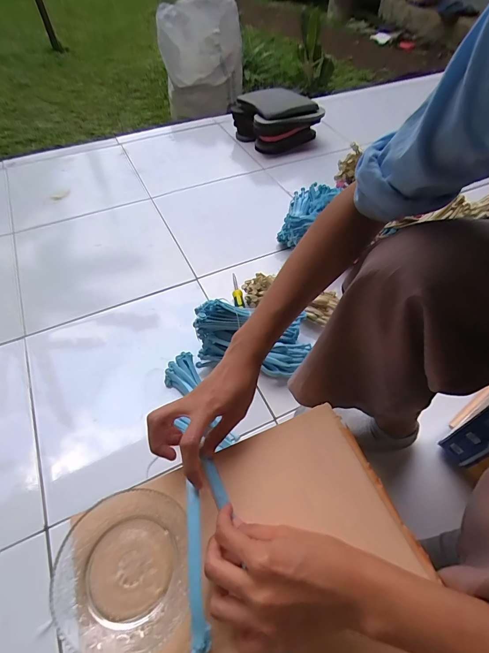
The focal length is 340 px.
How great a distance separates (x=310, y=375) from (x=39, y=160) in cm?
116.1

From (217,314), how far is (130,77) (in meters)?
2.12

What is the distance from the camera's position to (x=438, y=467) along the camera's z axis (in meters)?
0.57

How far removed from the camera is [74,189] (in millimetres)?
1181

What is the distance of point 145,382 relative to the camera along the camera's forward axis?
0.67m

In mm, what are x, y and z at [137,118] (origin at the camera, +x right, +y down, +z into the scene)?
(-631, -1232, 2029)

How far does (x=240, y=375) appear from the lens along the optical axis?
1.126 feet

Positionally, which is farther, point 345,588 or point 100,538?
point 100,538

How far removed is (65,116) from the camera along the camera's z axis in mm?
1830

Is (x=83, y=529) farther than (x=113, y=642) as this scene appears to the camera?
Yes

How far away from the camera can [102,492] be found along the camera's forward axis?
558 mm

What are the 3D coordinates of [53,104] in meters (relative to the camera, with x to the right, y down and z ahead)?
(-0.987, -1.144, 1.769)

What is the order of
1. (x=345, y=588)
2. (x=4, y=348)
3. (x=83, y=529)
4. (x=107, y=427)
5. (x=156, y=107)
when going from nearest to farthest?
(x=345, y=588) → (x=83, y=529) → (x=107, y=427) → (x=4, y=348) → (x=156, y=107)

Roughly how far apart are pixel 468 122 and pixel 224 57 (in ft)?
5.12

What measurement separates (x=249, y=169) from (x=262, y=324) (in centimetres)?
90.9

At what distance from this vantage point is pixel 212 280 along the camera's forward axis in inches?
32.84

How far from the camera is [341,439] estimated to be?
1.150 ft

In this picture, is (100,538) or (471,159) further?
(100,538)

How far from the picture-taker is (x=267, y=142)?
1145 millimetres

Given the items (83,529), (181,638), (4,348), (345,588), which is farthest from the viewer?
(4,348)

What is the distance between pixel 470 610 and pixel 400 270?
24.3cm

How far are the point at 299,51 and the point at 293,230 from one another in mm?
1594

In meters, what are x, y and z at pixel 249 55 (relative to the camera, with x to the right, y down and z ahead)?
(0.031, -1.626, 2.062)
